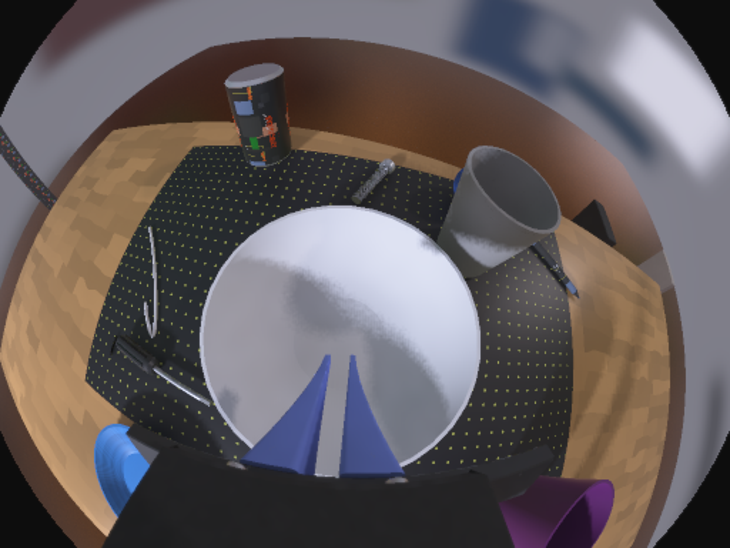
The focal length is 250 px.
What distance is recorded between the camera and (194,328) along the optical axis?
7.53 inches

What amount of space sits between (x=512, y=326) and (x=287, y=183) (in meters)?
0.301

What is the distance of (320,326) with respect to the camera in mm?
204

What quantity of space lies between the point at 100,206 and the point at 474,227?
21.39 inches

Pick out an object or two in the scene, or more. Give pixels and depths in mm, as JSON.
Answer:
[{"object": "can", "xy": [260, 113], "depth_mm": 207}, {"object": "cup", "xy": [485, 224], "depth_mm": 161}, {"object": "screwdriver", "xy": [151, 364], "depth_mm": 156}, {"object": "pen", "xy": [555, 269], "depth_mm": 258}, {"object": "bowl", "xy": [341, 311], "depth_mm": 212}, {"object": "bolt", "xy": [374, 180], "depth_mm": 266}]

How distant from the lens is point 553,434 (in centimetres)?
17.6

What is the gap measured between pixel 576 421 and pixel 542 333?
0.433ft

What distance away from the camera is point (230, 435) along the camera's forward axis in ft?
0.516

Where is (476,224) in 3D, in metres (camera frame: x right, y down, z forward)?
(0.083, -0.037, 0.169)

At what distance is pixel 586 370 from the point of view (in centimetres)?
21.0

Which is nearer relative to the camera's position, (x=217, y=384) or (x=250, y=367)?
(x=217, y=384)

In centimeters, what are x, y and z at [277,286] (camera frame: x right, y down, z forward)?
(-7.5, 1.0, 20.2)

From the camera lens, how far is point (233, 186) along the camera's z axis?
0.263m

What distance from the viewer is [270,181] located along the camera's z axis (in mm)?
270

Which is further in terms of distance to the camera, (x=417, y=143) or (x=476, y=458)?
(x=417, y=143)

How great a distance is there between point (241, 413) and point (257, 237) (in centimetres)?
12.8

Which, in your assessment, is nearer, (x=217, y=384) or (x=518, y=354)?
(x=217, y=384)

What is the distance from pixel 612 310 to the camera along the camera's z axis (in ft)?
0.830
